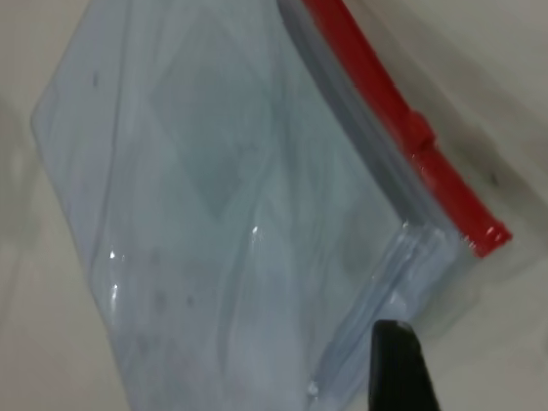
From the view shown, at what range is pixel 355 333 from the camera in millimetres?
229

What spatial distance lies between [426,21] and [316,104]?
2.16 inches

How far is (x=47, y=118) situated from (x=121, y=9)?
109 mm

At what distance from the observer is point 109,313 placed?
0.353m

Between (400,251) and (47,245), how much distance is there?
0.928 ft

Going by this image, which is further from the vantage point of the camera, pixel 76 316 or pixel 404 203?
pixel 76 316

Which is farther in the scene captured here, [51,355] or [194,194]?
[51,355]

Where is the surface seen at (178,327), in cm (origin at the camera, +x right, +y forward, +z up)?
(-4.9, 30.6, -6.3)

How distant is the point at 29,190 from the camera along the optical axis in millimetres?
435

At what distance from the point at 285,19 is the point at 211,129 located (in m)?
0.066

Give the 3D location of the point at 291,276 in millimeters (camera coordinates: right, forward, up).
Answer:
(7, 253, -30)

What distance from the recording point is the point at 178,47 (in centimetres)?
31.6

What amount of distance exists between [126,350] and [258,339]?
10.9 cm

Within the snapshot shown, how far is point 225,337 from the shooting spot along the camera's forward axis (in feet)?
0.923

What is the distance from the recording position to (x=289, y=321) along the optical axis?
0.253m

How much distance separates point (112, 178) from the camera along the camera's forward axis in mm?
355

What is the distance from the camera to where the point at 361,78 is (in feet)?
0.668

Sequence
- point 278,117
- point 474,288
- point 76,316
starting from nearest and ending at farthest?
point 474,288 < point 278,117 < point 76,316

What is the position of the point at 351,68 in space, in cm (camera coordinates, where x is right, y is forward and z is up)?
(2.7, 20.8, 4.8)

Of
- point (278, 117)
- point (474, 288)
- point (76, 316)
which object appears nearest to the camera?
point (474, 288)

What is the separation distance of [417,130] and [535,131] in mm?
36

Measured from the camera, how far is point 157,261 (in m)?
0.321

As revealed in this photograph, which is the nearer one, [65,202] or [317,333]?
[317,333]
